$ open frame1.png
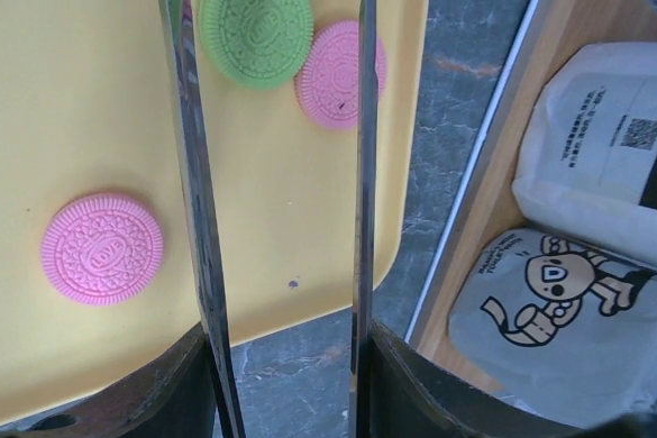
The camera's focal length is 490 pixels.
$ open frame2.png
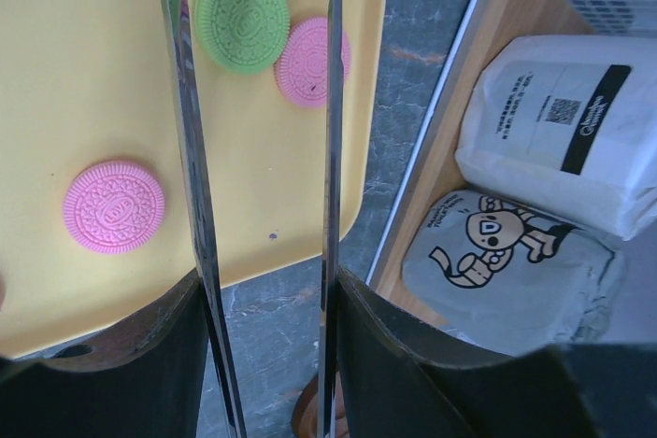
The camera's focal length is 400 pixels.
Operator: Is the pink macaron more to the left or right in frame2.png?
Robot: left
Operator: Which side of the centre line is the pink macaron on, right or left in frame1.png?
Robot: left
